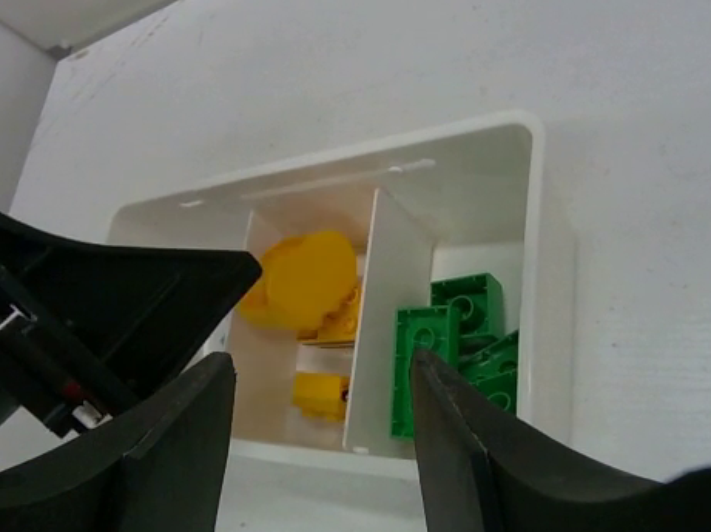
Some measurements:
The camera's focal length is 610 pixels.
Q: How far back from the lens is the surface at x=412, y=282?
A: 319 millimetres
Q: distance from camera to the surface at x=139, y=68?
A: 633 millimetres
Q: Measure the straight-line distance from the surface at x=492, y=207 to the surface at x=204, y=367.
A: 201 millimetres
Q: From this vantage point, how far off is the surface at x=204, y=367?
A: 130 millimetres
